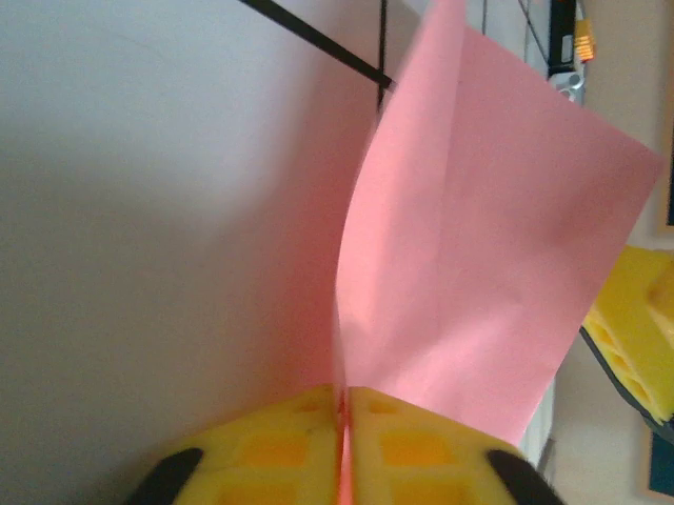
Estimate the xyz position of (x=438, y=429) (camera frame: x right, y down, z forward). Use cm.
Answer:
(1.8, 3.0, 7.1)

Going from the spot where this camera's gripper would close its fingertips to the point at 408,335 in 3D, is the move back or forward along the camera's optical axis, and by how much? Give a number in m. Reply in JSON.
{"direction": "forward", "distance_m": 0.024}

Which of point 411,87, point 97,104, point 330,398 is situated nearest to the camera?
point 97,104

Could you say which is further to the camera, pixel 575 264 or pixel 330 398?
pixel 575 264

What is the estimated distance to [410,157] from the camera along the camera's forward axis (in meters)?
0.112

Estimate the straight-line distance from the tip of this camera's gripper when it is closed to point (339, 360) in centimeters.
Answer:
1.2

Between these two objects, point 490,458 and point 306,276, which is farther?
point 306,276

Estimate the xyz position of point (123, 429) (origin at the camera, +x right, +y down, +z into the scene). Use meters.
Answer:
(-0.033, 0.027, 0.064)

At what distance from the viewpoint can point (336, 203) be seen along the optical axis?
108 millimetres

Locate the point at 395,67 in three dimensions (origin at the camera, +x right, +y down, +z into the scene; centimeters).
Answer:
(1.9, -5.8, 12.9)

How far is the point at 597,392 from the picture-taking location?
562 millimetres

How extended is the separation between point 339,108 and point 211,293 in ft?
0.191

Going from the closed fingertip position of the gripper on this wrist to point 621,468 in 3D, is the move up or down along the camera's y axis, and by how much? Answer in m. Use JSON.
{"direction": "down", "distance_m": 0.256}

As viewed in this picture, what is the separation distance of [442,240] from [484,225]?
1.6 cm

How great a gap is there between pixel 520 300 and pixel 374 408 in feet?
0.249

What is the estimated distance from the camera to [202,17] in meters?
0.071

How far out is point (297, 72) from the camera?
0.092 metres

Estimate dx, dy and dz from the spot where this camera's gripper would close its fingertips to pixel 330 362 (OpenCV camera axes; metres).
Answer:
(-0.003, -0.006, 0.016)

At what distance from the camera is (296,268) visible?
96 millimetres

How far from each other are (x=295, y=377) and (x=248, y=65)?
2.69 inches

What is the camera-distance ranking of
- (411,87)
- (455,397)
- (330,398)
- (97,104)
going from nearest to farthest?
(97,104)
(330,398)
(411,87)
(455,397)

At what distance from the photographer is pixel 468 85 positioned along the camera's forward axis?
0.403ft

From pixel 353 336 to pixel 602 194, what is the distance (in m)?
0.095

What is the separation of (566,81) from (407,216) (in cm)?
33.0

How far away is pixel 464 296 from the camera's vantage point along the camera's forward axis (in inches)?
5.06

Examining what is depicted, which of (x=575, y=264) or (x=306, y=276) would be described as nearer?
(x=306, y=276)

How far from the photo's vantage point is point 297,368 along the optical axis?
0.099 meters
